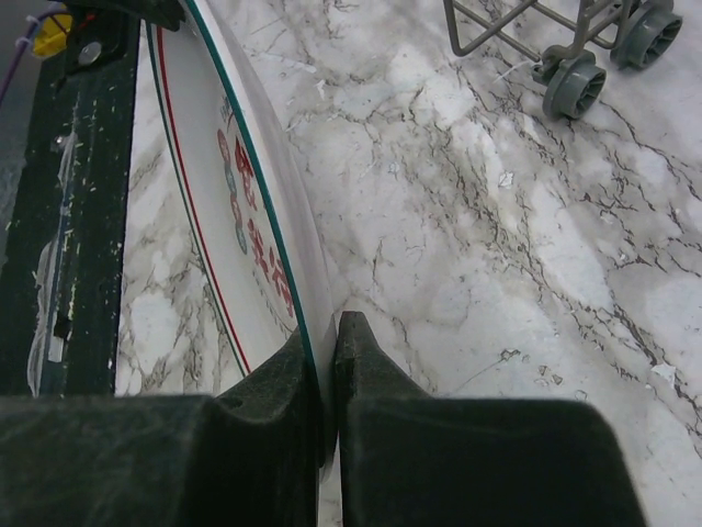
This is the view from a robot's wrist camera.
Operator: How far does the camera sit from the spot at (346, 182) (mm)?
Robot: 283 mm
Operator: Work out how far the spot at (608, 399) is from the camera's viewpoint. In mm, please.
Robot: 194 mm
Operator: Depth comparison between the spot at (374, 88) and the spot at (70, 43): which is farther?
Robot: The spot at (70, 43)
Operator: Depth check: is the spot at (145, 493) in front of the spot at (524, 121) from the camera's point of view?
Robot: Yes
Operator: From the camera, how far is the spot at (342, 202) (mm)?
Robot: 279 mm
